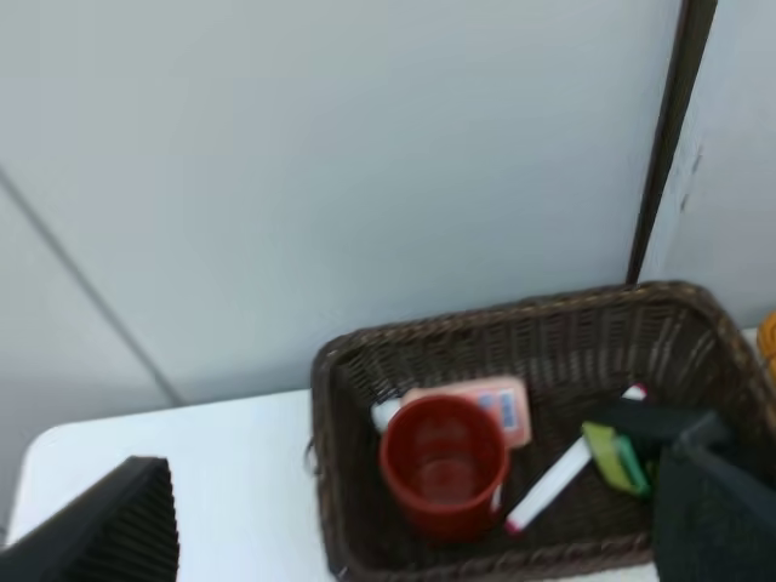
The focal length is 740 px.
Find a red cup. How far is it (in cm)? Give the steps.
Location: (443, 448)
Edge pixels: (444, 395), (444, 541)
Size in the image = 541 - 395 = 146 px
Real size: about 9.9 cm
Distance from the camera = focal length * real size / size in the image = 740 * 9.9 / 146 = 50.2 cm
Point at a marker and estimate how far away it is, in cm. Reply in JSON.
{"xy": [561, 473], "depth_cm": 52.3}
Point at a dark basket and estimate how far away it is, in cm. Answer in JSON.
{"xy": [577, 346], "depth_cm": 55.6}
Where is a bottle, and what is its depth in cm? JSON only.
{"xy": [502, 397], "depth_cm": 55.9}
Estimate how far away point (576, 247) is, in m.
0.557
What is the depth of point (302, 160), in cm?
46.5
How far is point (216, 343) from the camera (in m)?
0.624
